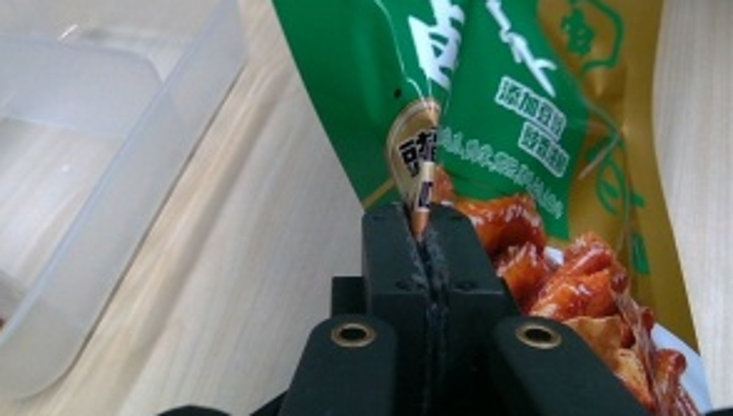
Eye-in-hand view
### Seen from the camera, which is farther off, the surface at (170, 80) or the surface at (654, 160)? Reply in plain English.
Between the surface at (170, 80) and the surface at (654, 160), the object deeper in the scene is the surface at (170, 80).

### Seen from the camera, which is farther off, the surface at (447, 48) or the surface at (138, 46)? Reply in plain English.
Between the surface at (447, 48) and the surface at (138, 46), the object deeper in the scene is the surface at (138, 46).

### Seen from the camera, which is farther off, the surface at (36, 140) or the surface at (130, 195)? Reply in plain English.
Between the surface at (36, 140) and the surface at (130, 195), the object deeper in the scene is the surface at (36, 140).

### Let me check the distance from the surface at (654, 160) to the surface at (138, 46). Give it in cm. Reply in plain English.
Going straight from the surface at (654, 160) to the surface at (138, 46) covers 29.3 cm.

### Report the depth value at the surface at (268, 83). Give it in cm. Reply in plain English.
The surface at (268, 83) has a depth from the camera of 30.1 cm.

